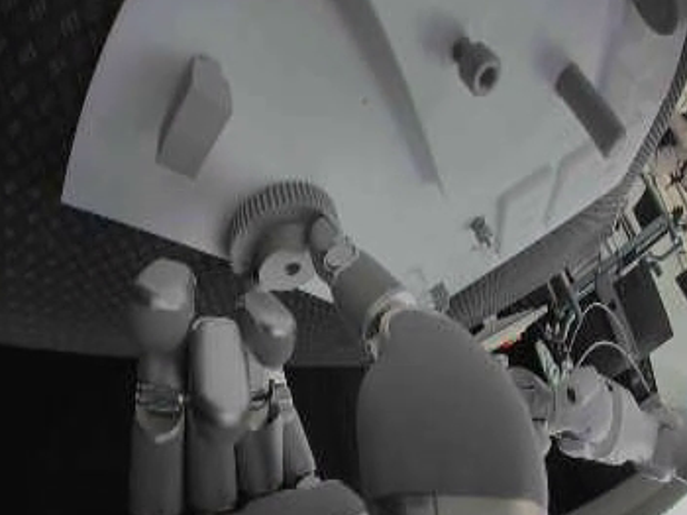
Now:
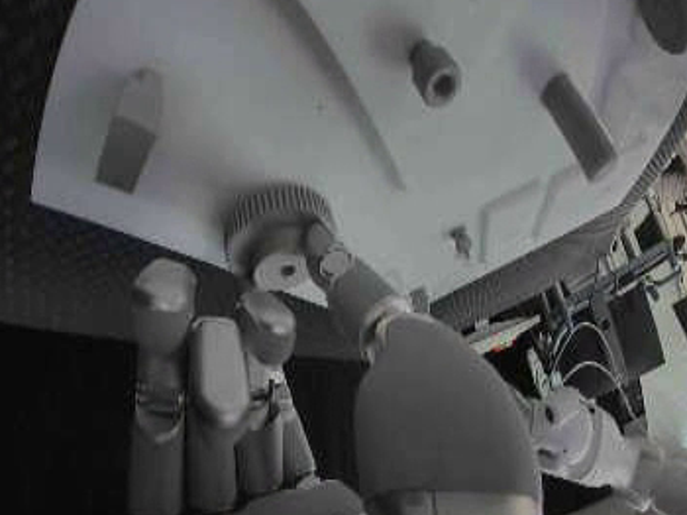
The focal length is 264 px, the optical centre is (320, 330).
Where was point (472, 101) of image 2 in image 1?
[504, 91]
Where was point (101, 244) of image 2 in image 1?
[132, 252]
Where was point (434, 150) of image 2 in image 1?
[466, 141]
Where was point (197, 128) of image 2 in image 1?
[248, 121]
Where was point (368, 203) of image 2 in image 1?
[399, 198]
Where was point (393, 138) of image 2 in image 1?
[433, 130]
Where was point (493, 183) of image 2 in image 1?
[510, 172]
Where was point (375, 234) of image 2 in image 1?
[404, 231]
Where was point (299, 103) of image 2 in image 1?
[347, 98]
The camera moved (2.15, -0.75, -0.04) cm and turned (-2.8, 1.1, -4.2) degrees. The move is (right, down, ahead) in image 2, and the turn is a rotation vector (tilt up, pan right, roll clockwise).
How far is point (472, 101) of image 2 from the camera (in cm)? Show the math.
Match in image 1: (504, 91)
Lens distortion: too large to triangulate
Depth by eye ≈ 7.8 cm
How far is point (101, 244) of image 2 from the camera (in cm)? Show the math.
Match in image 1: (132, 252)
Lens distortion: too large to triangulate
Depth by eye ≈ 10.8 cm
